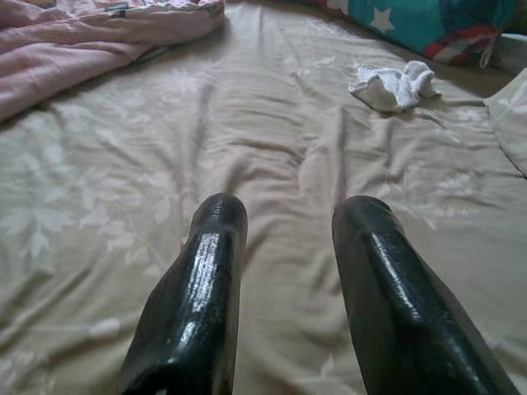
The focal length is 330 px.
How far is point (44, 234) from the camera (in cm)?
33.1
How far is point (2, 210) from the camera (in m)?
0.345
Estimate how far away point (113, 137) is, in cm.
44.8
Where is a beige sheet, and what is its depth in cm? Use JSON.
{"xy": [272, 131], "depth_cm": 50.0}
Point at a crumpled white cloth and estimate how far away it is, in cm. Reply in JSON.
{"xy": [390, 84], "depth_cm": 60.7}
